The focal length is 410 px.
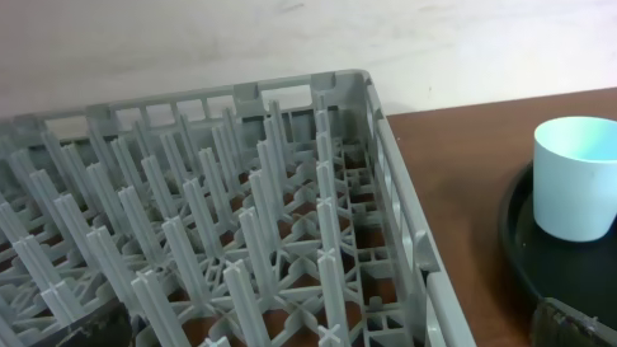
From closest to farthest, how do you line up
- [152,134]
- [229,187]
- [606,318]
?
1. [606,318]
2. [229,187]
3. [152,134]

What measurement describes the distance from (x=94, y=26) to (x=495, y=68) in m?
0.560

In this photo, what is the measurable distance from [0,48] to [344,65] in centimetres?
47.6

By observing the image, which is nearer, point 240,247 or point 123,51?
point 240,247

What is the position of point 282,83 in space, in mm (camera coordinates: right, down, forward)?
(-31, -109, 504)

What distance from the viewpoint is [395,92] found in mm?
602

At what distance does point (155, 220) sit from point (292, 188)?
0.142 m

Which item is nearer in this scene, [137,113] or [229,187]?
[229,187]

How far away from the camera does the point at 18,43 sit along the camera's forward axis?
0.590 metres

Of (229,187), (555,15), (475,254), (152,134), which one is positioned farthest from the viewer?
(555,15)

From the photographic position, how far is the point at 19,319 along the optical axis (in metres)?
0.327

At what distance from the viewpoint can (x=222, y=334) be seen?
0.952 ft

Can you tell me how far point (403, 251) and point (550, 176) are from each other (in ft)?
0.461

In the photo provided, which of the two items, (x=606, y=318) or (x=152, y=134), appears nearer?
(x=606, y=318)

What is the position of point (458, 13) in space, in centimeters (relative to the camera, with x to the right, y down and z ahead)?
(20.3, -21.6, 54.4)

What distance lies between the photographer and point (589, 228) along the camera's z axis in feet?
1.015

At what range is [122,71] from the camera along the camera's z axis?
0.602 meters

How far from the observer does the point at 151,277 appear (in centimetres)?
24.4

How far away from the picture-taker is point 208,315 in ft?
1.037

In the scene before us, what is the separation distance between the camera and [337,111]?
52.0cm

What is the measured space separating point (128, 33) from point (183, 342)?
1.508 feet

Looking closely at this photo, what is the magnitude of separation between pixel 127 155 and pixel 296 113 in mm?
201

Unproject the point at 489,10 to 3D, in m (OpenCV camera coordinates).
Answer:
(0.244, -0.219, 0.540)
